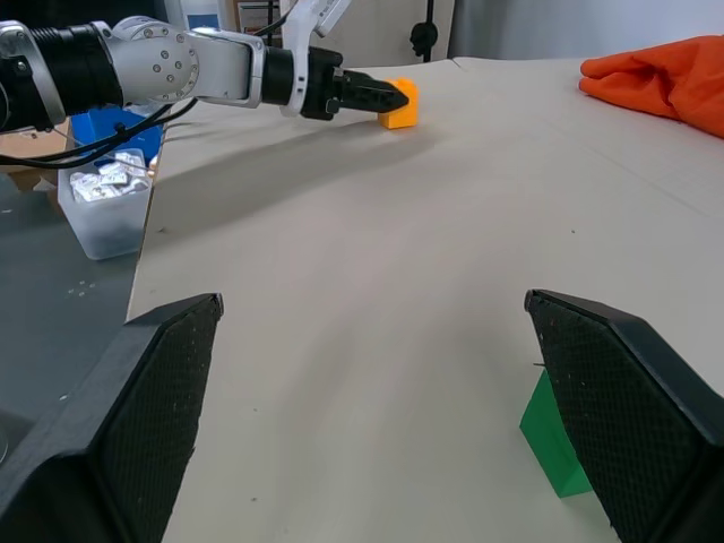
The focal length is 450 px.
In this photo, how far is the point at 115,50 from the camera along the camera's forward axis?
31.2 cm

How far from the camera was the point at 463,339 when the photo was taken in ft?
0.741

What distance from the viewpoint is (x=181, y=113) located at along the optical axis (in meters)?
0.467

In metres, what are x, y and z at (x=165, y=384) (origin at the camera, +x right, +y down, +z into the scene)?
(-0.031, 0.019, 0.072)

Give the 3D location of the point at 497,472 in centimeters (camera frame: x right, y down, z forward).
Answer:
(5.6, 7.9, 17.2)

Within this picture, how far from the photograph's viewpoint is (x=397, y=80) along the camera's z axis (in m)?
0.437

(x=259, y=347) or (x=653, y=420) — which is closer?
(x=653, y=420)

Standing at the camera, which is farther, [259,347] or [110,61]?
[110,61]

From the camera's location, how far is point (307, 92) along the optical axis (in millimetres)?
396

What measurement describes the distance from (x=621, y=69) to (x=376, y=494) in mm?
604

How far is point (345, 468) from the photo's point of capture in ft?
0.568

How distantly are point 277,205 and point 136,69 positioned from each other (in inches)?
5.52

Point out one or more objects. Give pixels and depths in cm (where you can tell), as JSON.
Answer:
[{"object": "orange cloth", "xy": [662, 72], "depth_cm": 51.9}, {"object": "green brick", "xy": [554, 448]}]

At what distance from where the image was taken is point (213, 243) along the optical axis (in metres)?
0.294

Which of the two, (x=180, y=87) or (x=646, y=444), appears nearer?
(x=646, y=444)

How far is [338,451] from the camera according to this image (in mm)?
179

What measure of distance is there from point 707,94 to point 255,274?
519 mm
